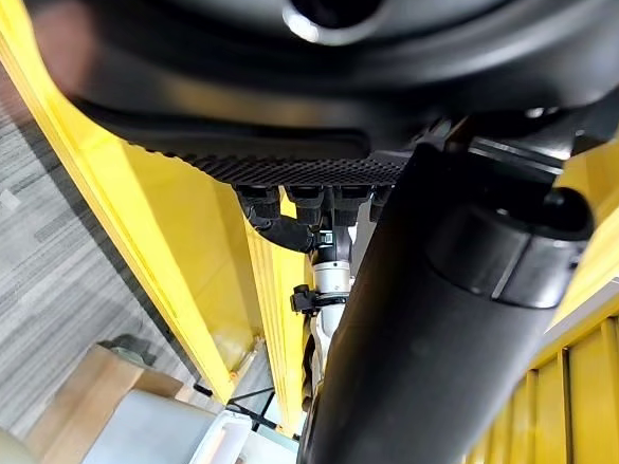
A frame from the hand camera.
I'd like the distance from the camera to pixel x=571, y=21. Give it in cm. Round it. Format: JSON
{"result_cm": 4}
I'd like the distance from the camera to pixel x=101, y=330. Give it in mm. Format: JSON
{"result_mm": 984}
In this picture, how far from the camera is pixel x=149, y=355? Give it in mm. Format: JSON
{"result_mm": 1225}
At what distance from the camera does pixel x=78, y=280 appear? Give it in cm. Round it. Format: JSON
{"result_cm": 88}
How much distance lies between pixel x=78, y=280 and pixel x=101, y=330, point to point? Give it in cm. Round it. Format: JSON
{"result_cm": 20}
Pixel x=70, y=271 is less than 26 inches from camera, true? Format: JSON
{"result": false}
